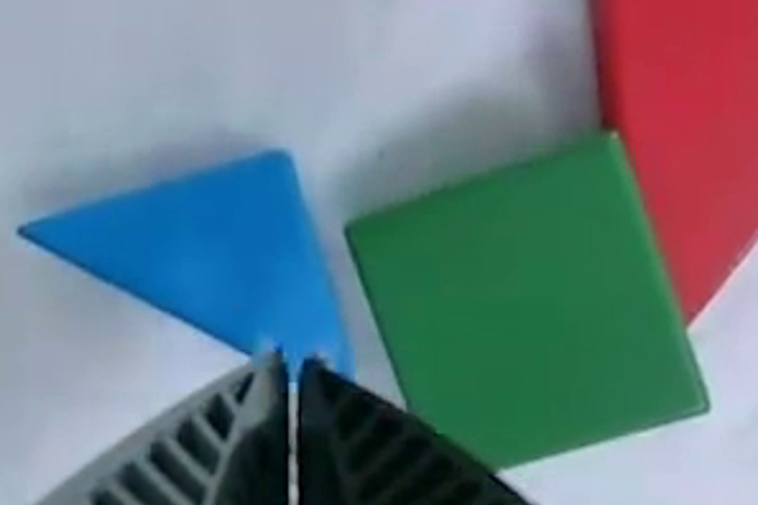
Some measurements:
### If this photo were printed on thin paper and viewed from the front, which side would the green square be on, right or left?
Right.

### Would the horizontal pixel coordinate of the centre be smaller than that of the light blue triangle?
No.

### If I'm looking into the lens and want the green square moved next to the light blue triangle, do I move it to my left or right?
Right.

